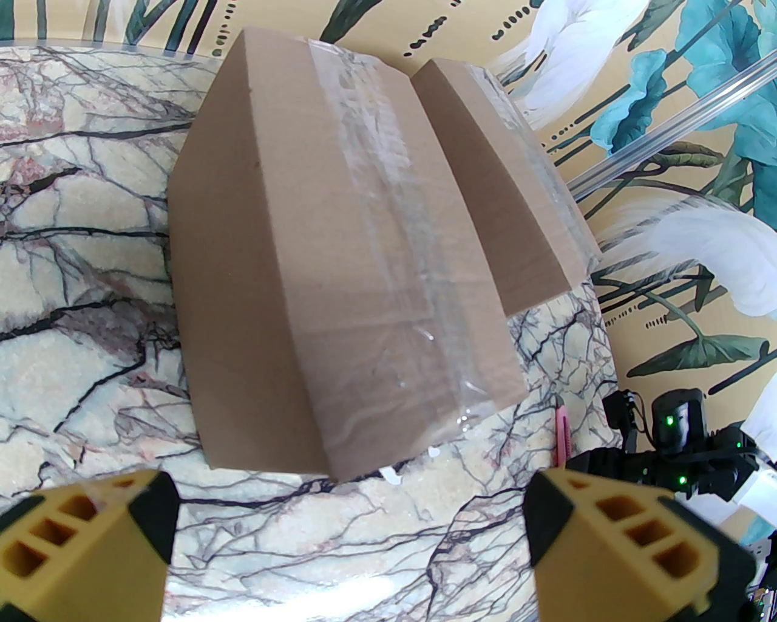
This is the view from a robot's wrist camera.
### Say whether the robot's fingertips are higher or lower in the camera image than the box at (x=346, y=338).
lower

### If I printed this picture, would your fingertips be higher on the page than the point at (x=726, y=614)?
yes

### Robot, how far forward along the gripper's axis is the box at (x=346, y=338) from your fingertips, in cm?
roughly 6.4 cm

